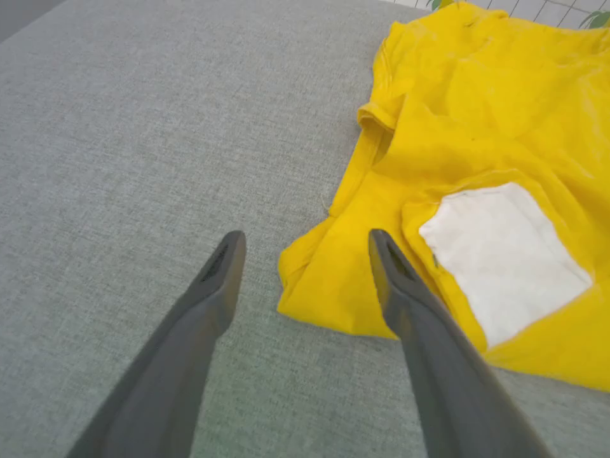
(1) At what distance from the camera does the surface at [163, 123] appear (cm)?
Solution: 17.1 cm
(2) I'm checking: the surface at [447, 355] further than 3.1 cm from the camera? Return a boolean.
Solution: true
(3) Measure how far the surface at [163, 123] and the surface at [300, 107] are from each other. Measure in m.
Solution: 0.079 m
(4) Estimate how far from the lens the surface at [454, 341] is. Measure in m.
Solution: 0.068 m
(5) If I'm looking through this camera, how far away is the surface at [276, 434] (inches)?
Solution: 4.3 in
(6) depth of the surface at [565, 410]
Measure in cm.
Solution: 11.1 cm
